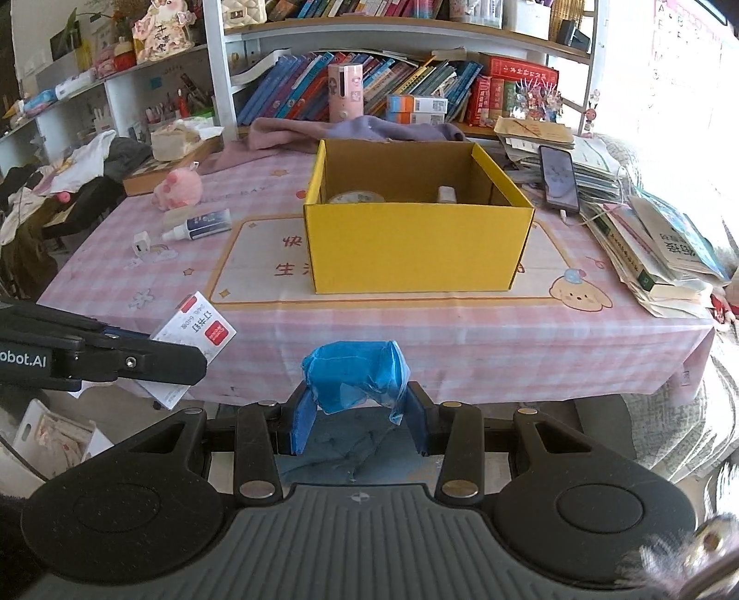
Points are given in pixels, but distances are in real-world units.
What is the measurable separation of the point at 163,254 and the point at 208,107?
2.123ft

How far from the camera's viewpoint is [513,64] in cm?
67.8

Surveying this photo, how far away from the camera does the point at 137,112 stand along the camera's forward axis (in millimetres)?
835

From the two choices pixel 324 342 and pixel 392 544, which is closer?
pixel 392 544

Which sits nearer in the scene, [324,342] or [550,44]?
[324,342]

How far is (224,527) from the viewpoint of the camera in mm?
45

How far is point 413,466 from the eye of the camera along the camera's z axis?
877mm

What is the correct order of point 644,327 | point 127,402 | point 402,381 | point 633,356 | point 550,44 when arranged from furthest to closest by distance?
point 127,402 → point 550,44 → point 633,356 → point 644,327 → point 402,381

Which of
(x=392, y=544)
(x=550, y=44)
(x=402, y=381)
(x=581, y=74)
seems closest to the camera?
(x=392, y=544)

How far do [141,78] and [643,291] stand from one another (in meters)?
1.44

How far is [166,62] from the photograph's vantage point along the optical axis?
811 millimetres

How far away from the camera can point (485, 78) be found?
70.9cm

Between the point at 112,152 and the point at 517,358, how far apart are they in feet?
3.36

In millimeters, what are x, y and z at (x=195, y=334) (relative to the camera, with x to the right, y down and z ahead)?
(-78, 13, 151)

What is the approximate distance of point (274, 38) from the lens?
2.549 ft

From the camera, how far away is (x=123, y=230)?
53.7 cm

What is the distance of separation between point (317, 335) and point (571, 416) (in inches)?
41.48

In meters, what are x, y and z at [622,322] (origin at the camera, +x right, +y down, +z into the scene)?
(0.351, 0.019, 0.360)

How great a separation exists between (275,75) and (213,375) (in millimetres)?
746

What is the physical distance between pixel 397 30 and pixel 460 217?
2.276ft

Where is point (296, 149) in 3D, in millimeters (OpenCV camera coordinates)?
(-143, -366, 730)

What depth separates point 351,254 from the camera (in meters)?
0.36

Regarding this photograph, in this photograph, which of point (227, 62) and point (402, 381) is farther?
point (227, 62)
